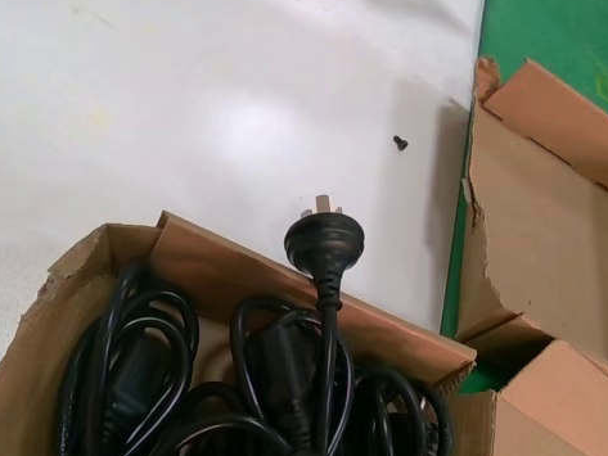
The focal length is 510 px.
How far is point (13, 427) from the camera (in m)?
0.186
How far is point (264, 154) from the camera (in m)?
0.330
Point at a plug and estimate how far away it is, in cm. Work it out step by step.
Position in the image: (325, 242)
Opposite edges: (308, 274), (357, 221)
Size in pixels = √((357 - 308)² + (274 - 221)²) = 72 px
Physical size ≈ 3.2 cm
Depth = focal length × physical size / size in pixels = 510 × 3.2 / 72 = 22.7 cm
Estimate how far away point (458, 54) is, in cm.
47.7
